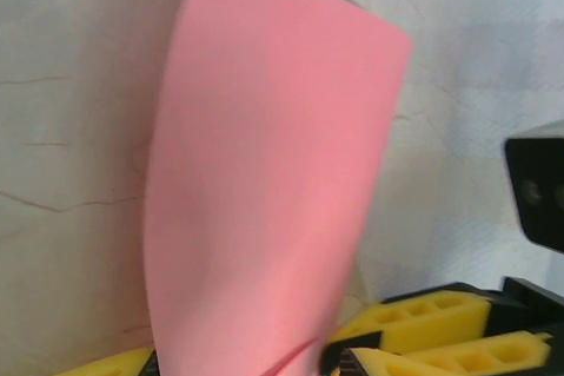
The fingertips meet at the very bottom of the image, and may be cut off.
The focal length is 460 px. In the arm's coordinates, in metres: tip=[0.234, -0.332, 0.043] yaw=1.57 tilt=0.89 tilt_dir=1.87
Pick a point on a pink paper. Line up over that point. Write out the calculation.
Pink paper: at (283, 80)
Going straight down, the gripper lands at: (178, 335)
Offset right in the picture ~ 0.033 m
Offset up in the picture ~ 0.057 m
Picture right, in the arm's axes = (cos(yaw), sin(yaw)) = (cos(1.57), sin(1.57)) = (0.001, 1.000)
Picture up, in the arm's axes = (-sin(yaw), cos(yaw)) = (-1.000, 0.001)
Move = offset right * picture right + offset up * picture up = 0.033 * (0.001, 1.000) + 0.057 * (-1.000, 0.001) = (-0.057, 0.033) m
Target = tip + move = (0.234, -0.332) + (-0.057, 0.033) = (0.177, -0.299) m
Length of the move = sqrt((-0.057)**2 + 0.033**2) = 0.066 m
Lined up to begin with (within 0.02 m)? 0.066 >= 0.02, so no
